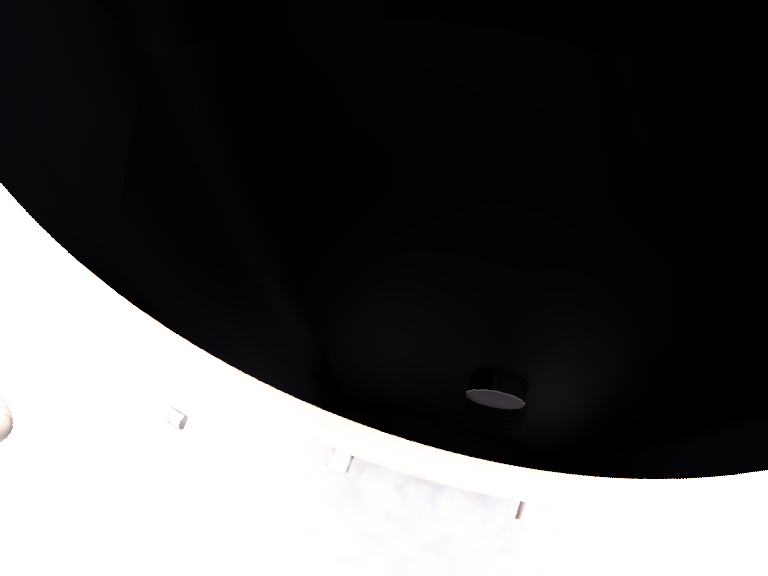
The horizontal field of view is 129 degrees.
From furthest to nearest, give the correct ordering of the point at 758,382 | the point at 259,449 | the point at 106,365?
the point at 106,365 > the point at 259,449 > the point at 758,382

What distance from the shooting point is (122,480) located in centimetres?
41.4

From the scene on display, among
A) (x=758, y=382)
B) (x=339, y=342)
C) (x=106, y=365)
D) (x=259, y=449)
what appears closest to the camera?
(x=758, y=382)

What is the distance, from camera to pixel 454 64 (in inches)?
2.70

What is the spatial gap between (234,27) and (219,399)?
554mm

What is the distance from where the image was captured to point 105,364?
0.520 metres

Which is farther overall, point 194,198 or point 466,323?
point 466,323

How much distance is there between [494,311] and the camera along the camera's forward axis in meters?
0.156

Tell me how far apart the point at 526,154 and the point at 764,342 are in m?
0.162

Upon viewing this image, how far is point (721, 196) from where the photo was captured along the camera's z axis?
2.40 inches

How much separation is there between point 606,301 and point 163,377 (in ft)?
2.149

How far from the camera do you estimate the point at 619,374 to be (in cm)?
16.5

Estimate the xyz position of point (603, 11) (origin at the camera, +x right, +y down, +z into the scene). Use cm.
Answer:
(4.5, -5.7, 4.3)

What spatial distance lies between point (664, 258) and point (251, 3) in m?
0.150

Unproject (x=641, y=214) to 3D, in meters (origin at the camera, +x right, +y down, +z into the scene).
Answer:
(0.078, -0.022, 0.081)

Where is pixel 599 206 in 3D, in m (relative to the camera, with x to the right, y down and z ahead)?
(0.065, -0.024, 0.086)

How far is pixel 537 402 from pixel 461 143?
9.11 inches

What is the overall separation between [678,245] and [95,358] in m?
0.843

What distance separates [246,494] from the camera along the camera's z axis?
0.429 metres

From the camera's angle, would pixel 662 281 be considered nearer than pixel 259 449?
Yes

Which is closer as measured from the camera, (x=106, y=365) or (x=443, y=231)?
(x=443, y=231)

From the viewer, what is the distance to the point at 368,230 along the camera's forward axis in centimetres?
13.7

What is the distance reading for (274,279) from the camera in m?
0.193
